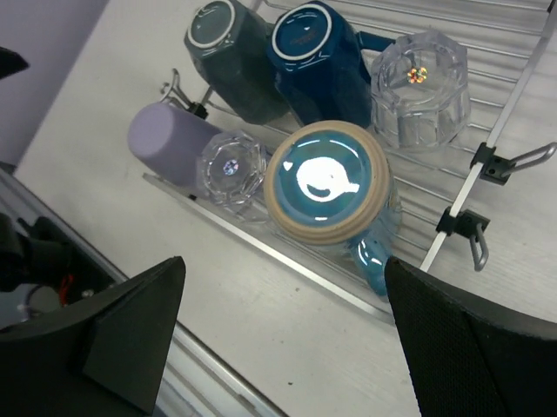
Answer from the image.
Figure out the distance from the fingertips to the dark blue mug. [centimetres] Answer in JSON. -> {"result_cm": 16.3}
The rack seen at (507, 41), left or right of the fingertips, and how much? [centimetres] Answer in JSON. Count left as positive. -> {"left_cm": -22.8}
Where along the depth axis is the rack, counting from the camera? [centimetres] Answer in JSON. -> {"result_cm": 34.5}
